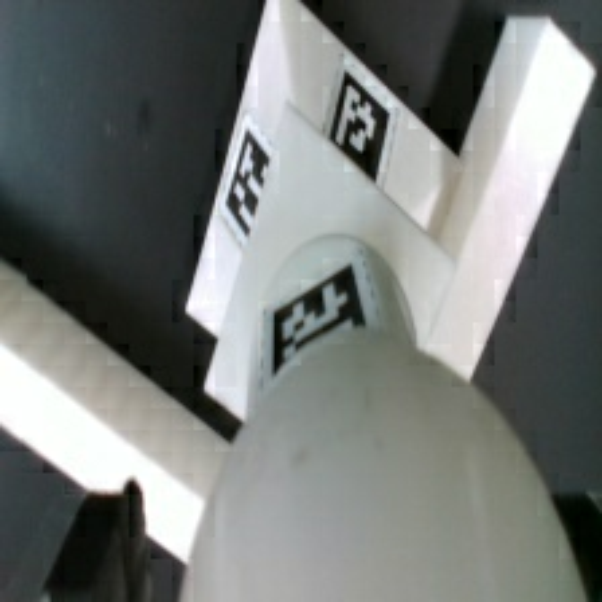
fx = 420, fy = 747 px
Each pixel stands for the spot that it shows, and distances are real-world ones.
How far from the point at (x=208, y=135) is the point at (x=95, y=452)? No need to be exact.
8 centimeters.
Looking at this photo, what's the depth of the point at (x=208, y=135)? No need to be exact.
18 centimeters.
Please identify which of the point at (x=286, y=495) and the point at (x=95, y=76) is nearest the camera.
The point at (x=286, y=495).
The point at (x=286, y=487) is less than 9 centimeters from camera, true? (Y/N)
Y.
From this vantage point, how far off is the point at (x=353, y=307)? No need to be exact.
9 centimeters.
